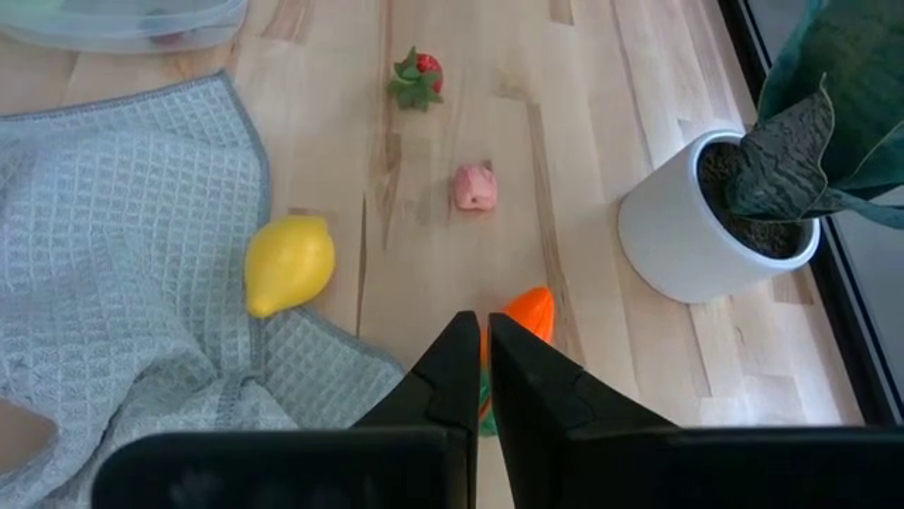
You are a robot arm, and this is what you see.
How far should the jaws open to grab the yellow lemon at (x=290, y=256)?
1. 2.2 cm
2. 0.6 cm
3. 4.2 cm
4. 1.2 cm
3
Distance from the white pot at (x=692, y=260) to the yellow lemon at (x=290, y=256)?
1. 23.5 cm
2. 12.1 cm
1
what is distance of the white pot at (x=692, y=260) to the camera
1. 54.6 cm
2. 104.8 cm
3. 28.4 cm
3
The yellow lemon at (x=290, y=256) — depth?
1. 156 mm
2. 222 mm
2
